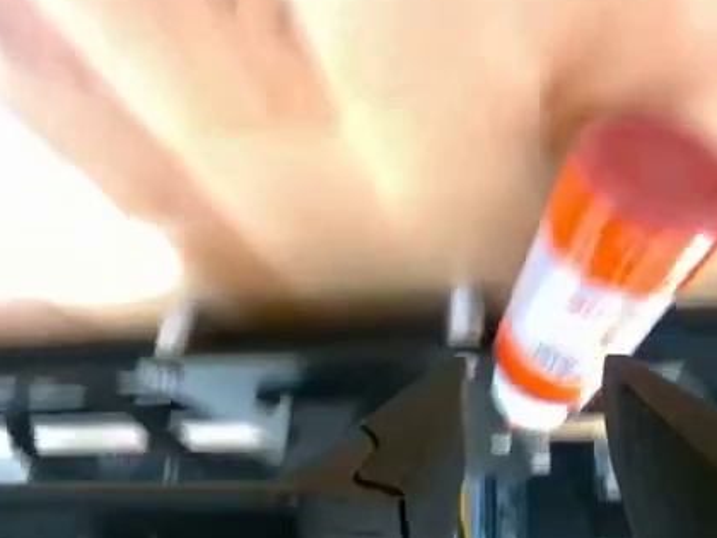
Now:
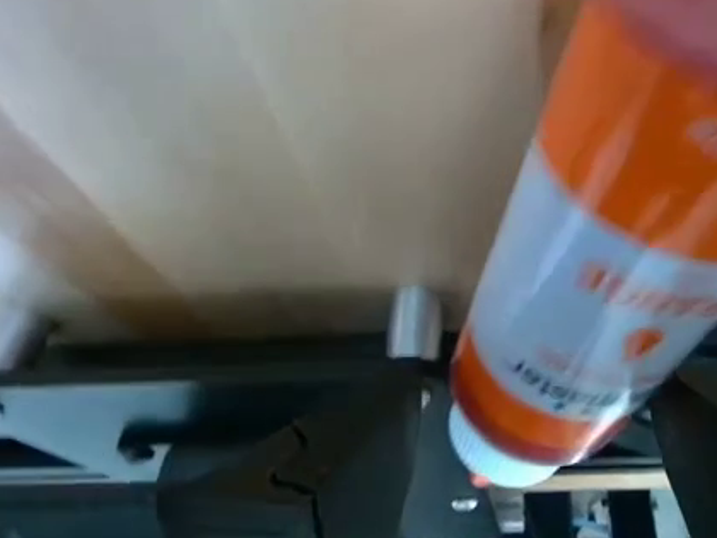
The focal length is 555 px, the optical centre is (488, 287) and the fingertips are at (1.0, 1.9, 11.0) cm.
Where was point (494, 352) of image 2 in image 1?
[520, 344]
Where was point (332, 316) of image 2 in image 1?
[404, 307]
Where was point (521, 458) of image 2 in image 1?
[541, 408]
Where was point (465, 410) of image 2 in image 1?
[501, 376]
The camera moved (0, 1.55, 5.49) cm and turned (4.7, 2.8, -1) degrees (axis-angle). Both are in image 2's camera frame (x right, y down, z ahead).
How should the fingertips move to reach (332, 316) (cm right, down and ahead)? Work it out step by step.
Match in image 1: (404, 307)
Lens distortion: small
Without the rotation = (404, 307) rotated by (-4.7, -2.8, 1) degrees = (375, 351)
Shift in x = 375 − 332 = 43 px
Pixels from centre = 375 − 488 = -113 px
Depth = (focal length × move right − pixels from centre × move ahead) / shift = (555 × 0 − (-113) × 5.49) / 43 = (0 − (-620.37)) / 43 = 620.37 / 43 = 14.4 cm
Right of the camera = (x − centre x) × depth / focal length = (332 − 488) × 14.4 / 555 = -4.0 cm
Down from the camera = (y − centre y) × depth / focal length = (316 − 287) × 14.4 / 555 = 0.8 cm
Offset = (right, down, depth) − fingertips = (-4.0, 0.8, 14.4) − (1.0, 1.9, 11.0) = (-5.0, -1.1, 3.4) cm
Is that point where the fingertips would close? no
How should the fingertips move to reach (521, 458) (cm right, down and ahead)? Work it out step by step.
Match in image 1: (541, 408)
Lens distortion: small
Without the rotation = (541, 408) rotated by (-4.7, -2.8, 1) degrees = (512, 457)
Shift in x = 512 − 521 = -9 px, too small to triangulate
Depth by eye ≈ 9.9 cm
Right of the camera = (x − centre x) × depth / focal length = (521 − 488) × 9.9 / 555 = 0.6 cm
Down from the camera = (y − centre y) × depth / focal length = (458 − 287) × 9.9 / 555 = 3.1 cm
Offset = (right, down, depth) − fingertips = (0.6, 3.1, 9.9) − (1.0, 1.9, 11.0) = (-0.4, 1.2, -1.1) cm
Is that point where the fingertips would close? yes
